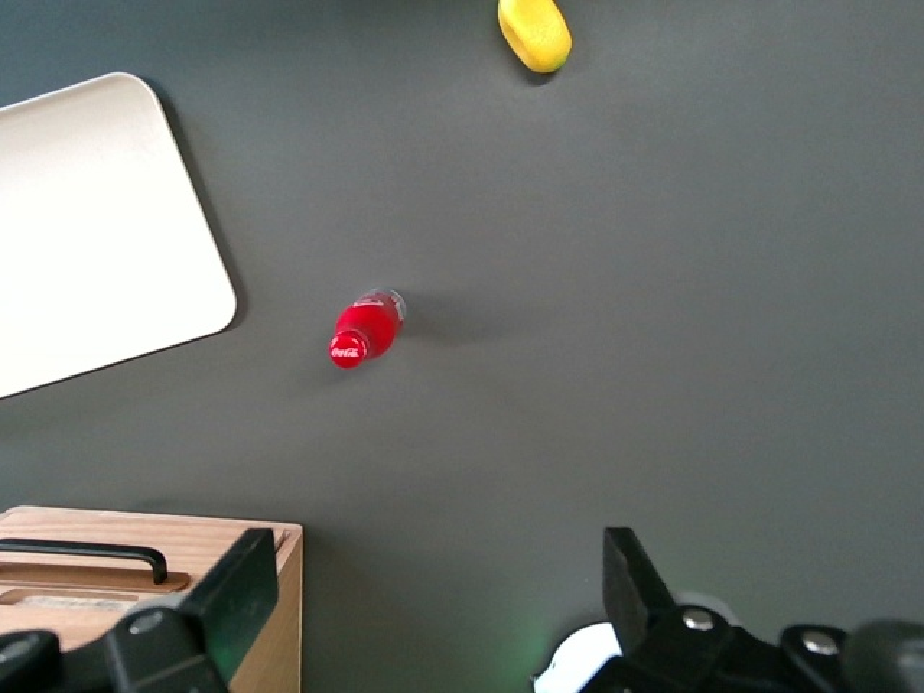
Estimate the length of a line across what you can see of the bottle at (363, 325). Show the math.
Physical span ≈ 4.9 cm
Opposite edges: (346, 308), (386, 348)
Span in the image = sqrt((386 - 346)^2 + (348 - 308)^2) = 57 px
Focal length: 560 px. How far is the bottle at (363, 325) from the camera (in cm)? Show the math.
Distance from the camera = focal length * physical span / span in the image = 560 * 4.9 / 57 = 48.1 cm
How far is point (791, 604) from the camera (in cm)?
68.2
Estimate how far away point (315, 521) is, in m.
0.64
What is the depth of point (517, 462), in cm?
63.3
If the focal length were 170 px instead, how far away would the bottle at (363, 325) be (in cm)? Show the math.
Distance from the camera = focal length * physical span / span in the image = 170 * 4.9 / 57 = 14.6 cm
